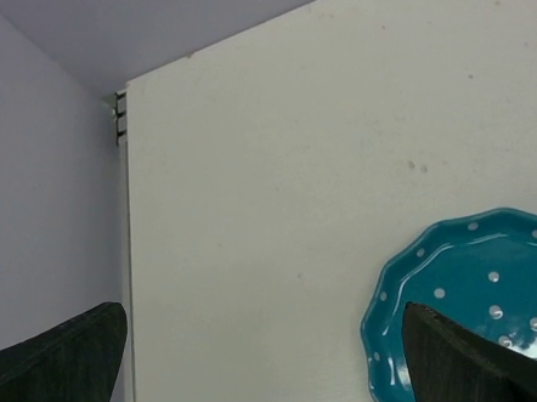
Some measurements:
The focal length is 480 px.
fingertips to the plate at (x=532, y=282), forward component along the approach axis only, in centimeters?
12.1 cm.
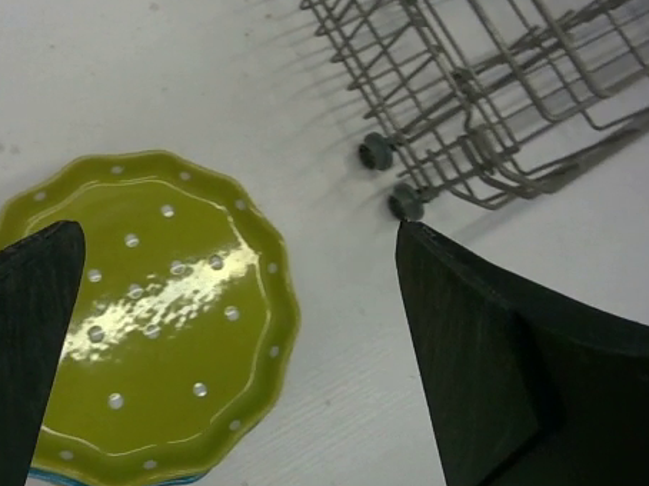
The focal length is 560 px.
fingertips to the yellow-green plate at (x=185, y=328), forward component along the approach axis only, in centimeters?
5.8 cm.
